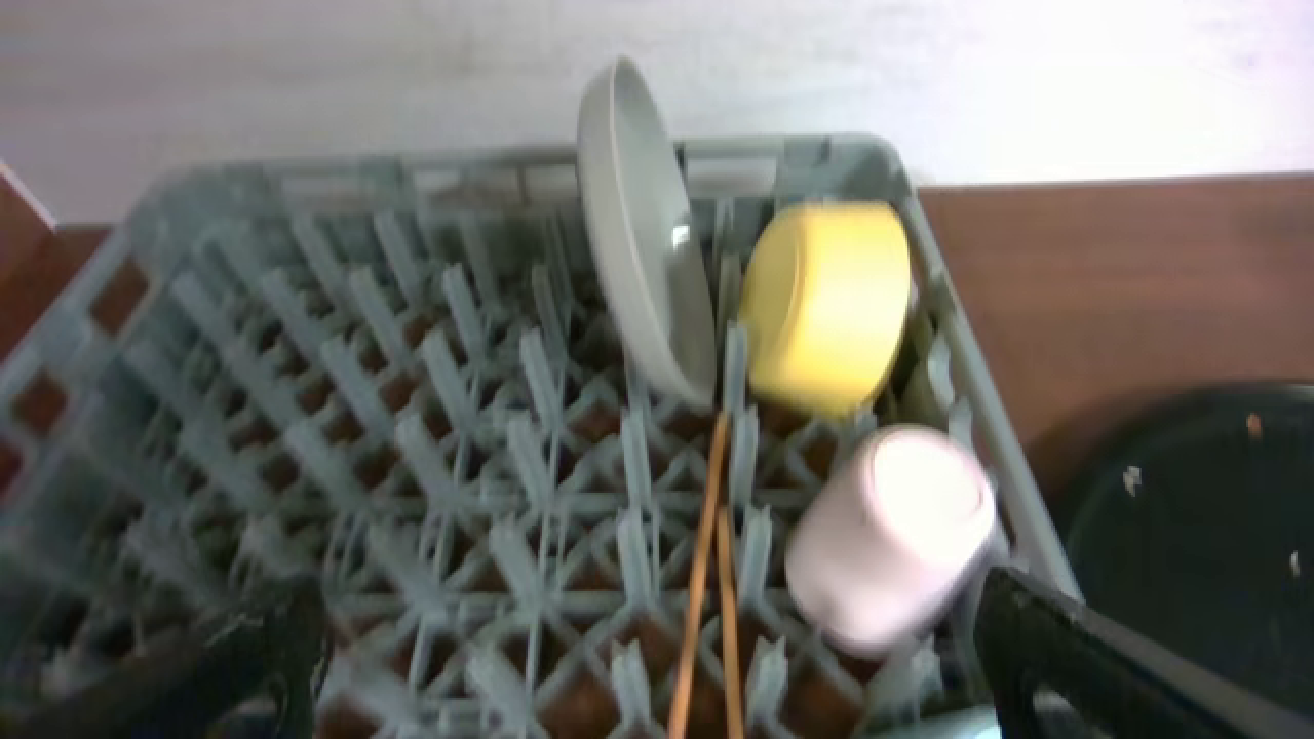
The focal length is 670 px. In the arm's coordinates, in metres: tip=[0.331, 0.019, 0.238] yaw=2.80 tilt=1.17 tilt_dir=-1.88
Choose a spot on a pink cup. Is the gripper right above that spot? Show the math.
Pink cup: at (896, 524)
Going straight down, the gripper lands: below the picture
Gap right in the picture ≈ 0.084 m
Gap up in the picture ≈ 0.087 m
Picture right, in the arm's axes = (cos(yaw), sin(yaw)) = (cos(2.80), sin(2.80)) = (-0.942, 0.335)
Picture up, in the arm's axes = (-sin(yaw), cos(yaw)) = (-0.335, -0.942)
Move = gap right * picture right + gap up * picture up = 0.084 * (-0.942, 0.335) + 0.087 * (-0.335, -0.942) = (-0.108, -0.054) m
Goal = tip + move = (0.331, 0.019) + (-0.108, -0.054) = (0.223, -0.035) m
Distance to move = sqrt((-0.108)^2 + (-0.054)^2) = 0.121 m
Lined up (within 0.02 m)? 0.121 >= 0.02, so no
